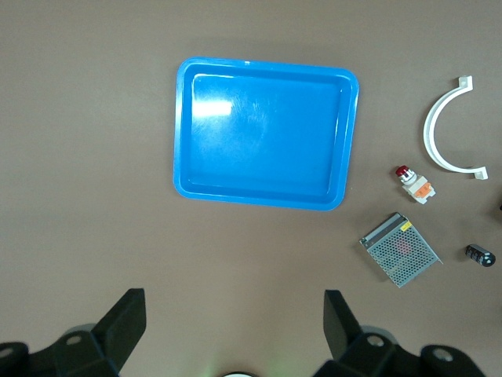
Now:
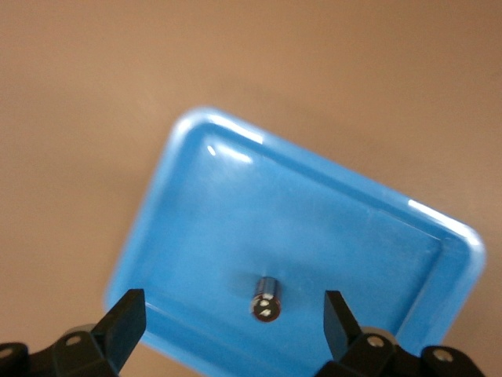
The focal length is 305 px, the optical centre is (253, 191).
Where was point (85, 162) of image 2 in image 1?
[134, 117]
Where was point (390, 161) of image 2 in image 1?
[297, 53]
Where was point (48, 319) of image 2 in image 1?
[145, 214]
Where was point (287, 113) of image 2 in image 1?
[233, 47]
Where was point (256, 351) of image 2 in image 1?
[264, 186]
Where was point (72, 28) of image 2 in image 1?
[99, 43]
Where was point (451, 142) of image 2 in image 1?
[324, 30]
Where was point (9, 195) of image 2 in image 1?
[98, 152]
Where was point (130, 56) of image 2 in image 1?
[137, 46]
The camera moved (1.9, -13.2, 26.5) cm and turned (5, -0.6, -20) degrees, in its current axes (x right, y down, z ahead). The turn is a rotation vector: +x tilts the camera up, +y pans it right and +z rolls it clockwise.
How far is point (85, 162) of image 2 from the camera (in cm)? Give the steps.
In image 1: (134, 117)
Lens distortion: small
Corrected for the turn = (134, 117) rotated by (-5, 0.6, 20) degrees = (167, 110)
Shift in x = 167 - 85 = 82 px
Pixels from centre = 167 - 253 = -86 px
Depth = (focal length * move right - pixels from centre * move ahead) / shift = (305 * 1.9 - (-86) * 26.5) / 82 = (579.5 - (-2279)) / 82 = 2858.5 / 82 = 34.9 cm
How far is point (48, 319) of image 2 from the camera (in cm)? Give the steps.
In image 1: (145, 214)
Lens distortion: small
Corrected for the turn = (145, 214) rotated by (-5, 0.6, 20) degrees = (142, 202)
Shift in y = 202 - 319 = -117 px
Pixels from centre = 202 - 191 = 11 px
Depth = (focal length * move down - pixels from centre * move ahead) / shift = (305 * (-13.2) - 11 * 26.5) / (-117) = (-4026 - 291.5) / (-117) = -4317.5 / (-117) = 36.9 cm
